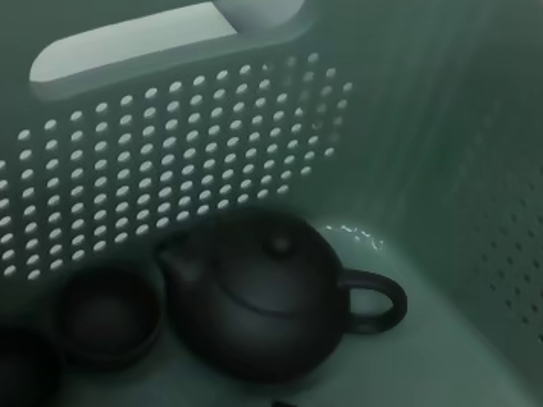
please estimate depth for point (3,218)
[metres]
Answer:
about 0.334 m
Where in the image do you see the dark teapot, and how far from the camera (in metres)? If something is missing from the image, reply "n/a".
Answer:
(261,298), 0.357 m
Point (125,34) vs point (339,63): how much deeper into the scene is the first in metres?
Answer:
about 0.165 m
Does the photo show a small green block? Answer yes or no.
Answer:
no
